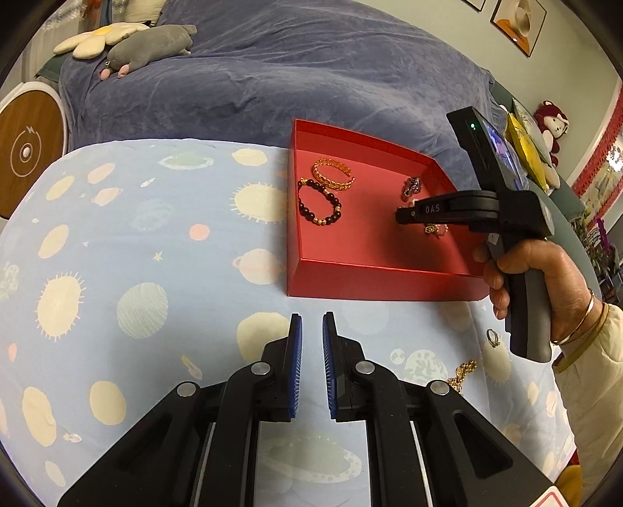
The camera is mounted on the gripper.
Judging from the image, how far is the surface at [335, 450] from the surface at [184, 293], in centimetres? -> 16.0 cm
please estimate depth for the surface at [335, 450]
In centimetres, please. -> 12.8 cm
How far into the scene is the surface at [359, 69], counting from the camera, in centimetres? -> 81.2 cm
